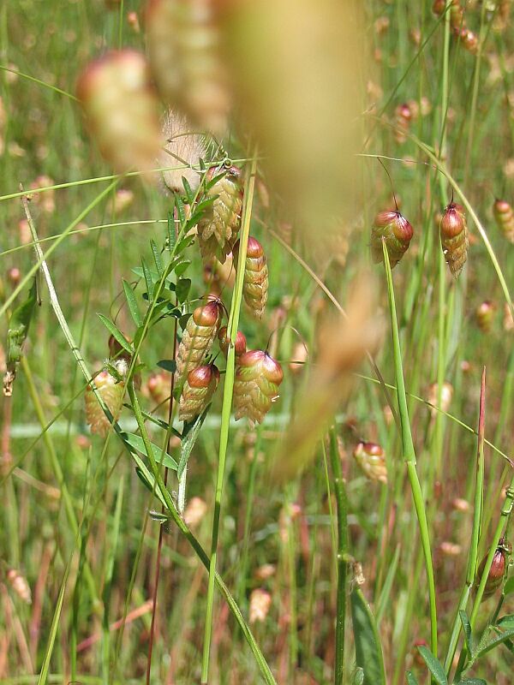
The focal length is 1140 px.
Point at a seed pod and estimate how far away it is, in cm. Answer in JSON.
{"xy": [122, 110], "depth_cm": 12.6}
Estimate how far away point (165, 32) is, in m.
0.111
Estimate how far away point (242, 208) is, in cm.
20.2
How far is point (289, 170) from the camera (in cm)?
10.8
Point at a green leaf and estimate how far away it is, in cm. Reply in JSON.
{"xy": [132, 304], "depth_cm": 22.3}
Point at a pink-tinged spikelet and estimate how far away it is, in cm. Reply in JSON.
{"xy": [254, 276], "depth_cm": 20.6}
